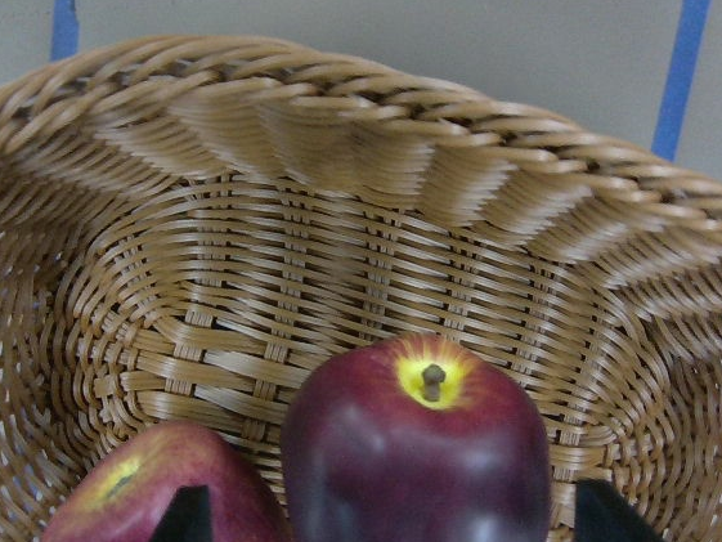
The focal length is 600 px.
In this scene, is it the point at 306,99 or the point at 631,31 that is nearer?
the point at 306,99

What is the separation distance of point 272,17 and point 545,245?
0.14 metres

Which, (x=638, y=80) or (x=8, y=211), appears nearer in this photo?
(x=8, y=211)

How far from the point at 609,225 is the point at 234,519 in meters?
0.15

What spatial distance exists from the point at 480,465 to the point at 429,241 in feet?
0.32

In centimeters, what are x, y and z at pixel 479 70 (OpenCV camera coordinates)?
(4.6, -7.8, 23.6)

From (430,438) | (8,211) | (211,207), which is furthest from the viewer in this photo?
(211,207)

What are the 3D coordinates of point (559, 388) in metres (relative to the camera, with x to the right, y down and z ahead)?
(0.080, 0.047, 0.242)

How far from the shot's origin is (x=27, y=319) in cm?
22.7

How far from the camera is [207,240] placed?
0.748 feet

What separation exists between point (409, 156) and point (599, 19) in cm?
10.9

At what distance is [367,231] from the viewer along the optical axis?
0.758 ft

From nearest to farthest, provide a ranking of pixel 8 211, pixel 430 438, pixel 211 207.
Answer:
pixel 430 438 → pixel 8 211 → pixel 211 207

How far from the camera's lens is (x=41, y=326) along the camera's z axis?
0.763 ft

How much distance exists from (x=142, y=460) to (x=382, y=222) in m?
0.12

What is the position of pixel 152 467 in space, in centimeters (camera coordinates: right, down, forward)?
(-6.8, 6.5, 19.4)

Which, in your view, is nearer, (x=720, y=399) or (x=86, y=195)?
(x=86, y=195)

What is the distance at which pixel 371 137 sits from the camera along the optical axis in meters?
0.18

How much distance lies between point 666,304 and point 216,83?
0.581 ft

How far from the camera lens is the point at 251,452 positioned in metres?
0.24

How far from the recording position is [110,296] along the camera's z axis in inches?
9.11

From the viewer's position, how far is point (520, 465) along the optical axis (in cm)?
16.4

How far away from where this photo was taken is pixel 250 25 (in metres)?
0.23
